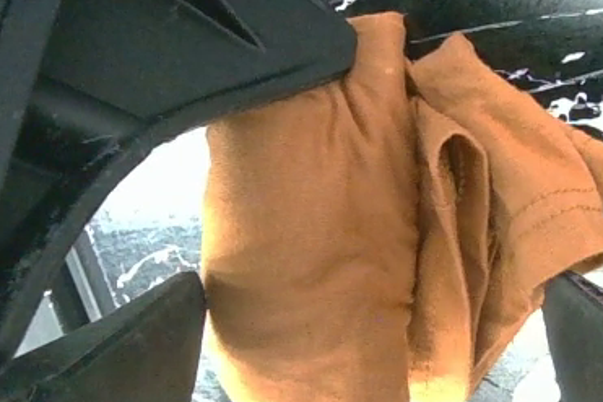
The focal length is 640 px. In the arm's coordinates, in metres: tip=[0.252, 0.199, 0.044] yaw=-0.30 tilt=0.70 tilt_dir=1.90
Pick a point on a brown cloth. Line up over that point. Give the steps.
Brown cloth: at (397, 207)
Spot straight below the gripper: (369, 282)
Error right in the picture ≈ 0.004 m
Error up in the picture ≈ 0.017 m
Picture right, in the arm's axes = (cos(yaw), sin(yaw)) = (cos(-0.30), sin(-0.30)) = (0.955, -0.296)
Picture up, in the arm's axes = (-sin(yaw), cos(yaw)) = (0.296, 0.955)
Move = error right · picture right + error up · picture up = 0.004 · (0.955, -0.296) + 0.017 · (0.296, 0.955) = (0.009, 0.015) m
Goal = tip + move = (0.252, 0.199) + (0.009, 0.015) = (0.261, 0.214) m
Length of the move = √(0.009² + 0.015²) = 0.017 m
Lined up already (within 0.02 m)? 0.017 < 0.02, so yes
